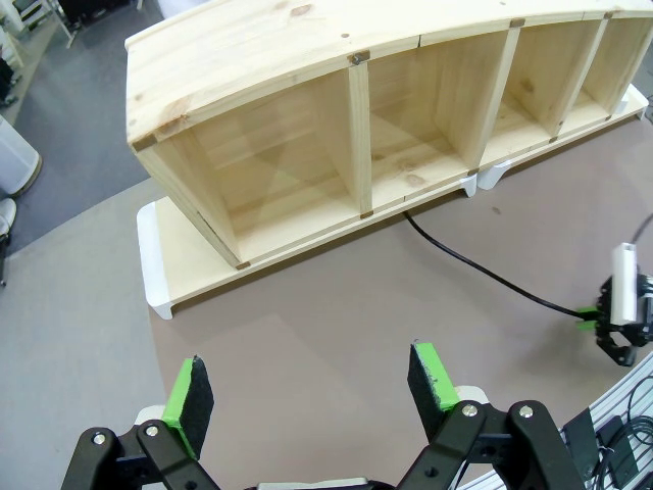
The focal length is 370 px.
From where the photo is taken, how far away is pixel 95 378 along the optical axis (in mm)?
629

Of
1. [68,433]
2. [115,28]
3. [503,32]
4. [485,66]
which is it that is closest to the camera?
[503,32]

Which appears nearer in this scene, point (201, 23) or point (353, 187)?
point (201, 23)

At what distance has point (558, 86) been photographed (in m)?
0.47

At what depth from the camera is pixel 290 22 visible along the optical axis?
31.3 centimetres

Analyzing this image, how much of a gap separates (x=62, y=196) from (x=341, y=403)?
1.31 meters

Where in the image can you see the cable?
(482, 270)

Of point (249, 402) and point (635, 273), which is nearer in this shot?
point (635, 273)

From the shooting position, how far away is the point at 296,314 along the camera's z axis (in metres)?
0.54

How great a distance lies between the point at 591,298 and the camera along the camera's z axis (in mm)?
487

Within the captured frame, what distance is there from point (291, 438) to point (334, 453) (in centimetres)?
6.3

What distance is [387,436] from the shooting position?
452mm

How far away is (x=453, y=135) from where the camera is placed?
1.744 feet

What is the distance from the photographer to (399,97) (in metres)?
0.59

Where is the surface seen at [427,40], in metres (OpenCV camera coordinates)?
(0.092, -0.191, 0.291)

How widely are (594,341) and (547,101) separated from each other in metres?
0.40

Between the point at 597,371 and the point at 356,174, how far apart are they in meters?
0.47

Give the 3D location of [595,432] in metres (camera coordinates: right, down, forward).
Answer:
(0.498, 0.336, 0.493)
